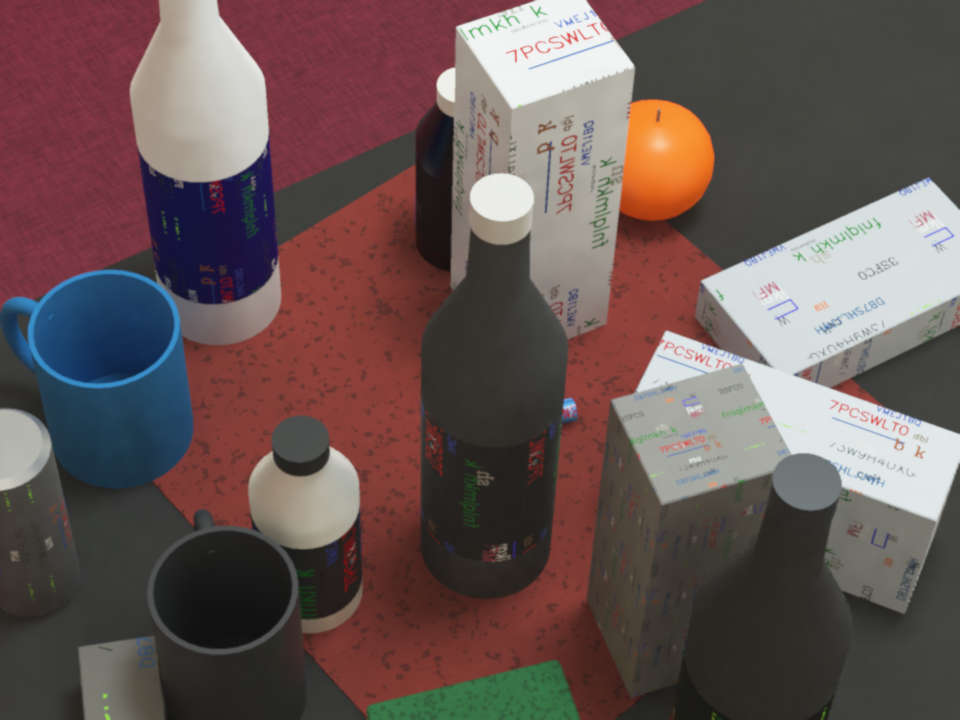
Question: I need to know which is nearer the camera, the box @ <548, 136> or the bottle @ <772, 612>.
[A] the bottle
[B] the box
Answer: A

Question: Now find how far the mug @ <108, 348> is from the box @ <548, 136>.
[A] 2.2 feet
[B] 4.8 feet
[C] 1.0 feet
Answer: C

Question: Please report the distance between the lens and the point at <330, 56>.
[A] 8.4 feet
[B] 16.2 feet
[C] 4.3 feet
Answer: A

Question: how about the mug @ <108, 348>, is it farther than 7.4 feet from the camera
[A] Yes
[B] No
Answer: B

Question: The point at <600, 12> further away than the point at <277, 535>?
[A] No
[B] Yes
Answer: B

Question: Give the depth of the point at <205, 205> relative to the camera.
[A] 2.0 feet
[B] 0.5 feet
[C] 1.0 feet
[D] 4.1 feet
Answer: D

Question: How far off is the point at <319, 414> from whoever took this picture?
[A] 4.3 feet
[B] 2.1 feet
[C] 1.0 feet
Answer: A

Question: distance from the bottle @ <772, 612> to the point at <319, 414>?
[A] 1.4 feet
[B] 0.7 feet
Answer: A

